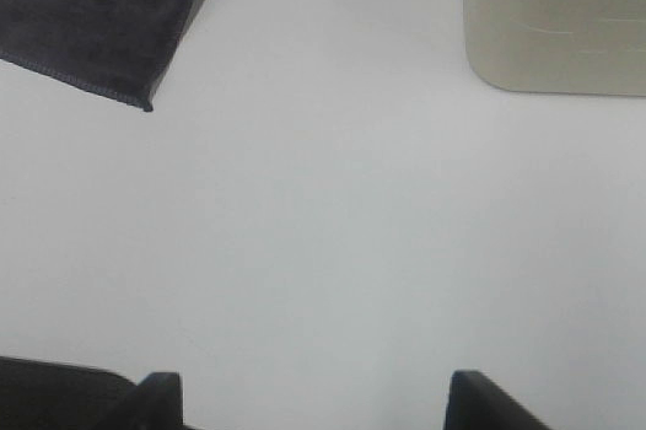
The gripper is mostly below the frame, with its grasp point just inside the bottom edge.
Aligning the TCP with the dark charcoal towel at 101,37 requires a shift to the left.
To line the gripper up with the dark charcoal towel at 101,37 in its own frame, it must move 6 centimeters up.
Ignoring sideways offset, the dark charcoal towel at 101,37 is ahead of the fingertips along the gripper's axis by 32 centimeters.
